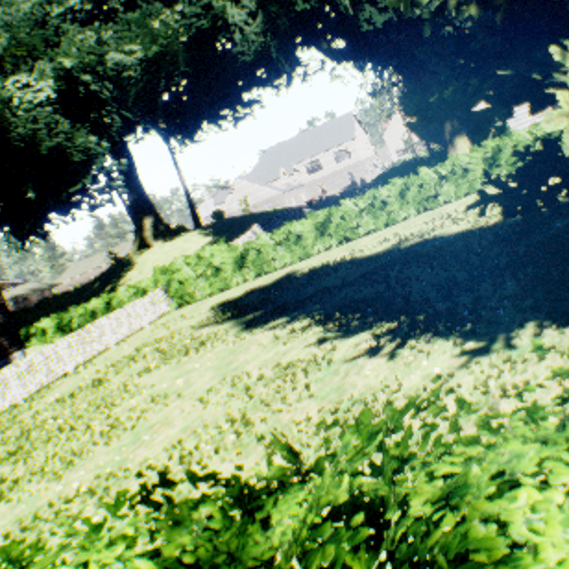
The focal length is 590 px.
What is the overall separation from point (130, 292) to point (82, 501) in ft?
107

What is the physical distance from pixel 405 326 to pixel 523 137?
54.9 ft

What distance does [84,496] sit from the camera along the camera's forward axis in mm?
10069

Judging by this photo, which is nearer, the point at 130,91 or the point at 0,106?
the point at 0,106

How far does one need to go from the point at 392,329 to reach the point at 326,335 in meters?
2.33

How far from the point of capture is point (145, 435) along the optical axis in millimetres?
11995

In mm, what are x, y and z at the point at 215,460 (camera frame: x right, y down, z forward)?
(-847, 2319, 9000)

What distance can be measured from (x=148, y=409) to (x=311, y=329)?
3.70 meters

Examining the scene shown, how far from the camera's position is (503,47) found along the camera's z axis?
327 inches

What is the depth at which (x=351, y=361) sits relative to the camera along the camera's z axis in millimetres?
10347

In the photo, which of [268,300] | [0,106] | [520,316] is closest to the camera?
[520,316]

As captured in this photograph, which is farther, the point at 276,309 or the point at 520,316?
the point at 276,309

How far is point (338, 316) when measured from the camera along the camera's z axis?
535 inches

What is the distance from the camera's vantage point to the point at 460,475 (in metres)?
1.96

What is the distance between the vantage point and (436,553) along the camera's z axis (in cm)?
130

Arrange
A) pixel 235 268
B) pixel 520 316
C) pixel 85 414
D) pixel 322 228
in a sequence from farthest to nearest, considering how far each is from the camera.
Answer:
pixel 235 268
pixel 322 228
pixel 85 414
pixel 520 316

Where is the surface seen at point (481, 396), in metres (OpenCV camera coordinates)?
(2.28, 1.25, 6.82)

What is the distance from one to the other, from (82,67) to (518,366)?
41.8 meters

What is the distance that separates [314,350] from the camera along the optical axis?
39.9 feet

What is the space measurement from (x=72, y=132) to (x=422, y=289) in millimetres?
33841

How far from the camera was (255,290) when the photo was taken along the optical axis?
83.9ft

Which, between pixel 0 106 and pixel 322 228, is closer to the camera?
pixel 322 228

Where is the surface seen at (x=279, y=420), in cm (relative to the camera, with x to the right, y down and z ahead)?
(2, 190, 930)
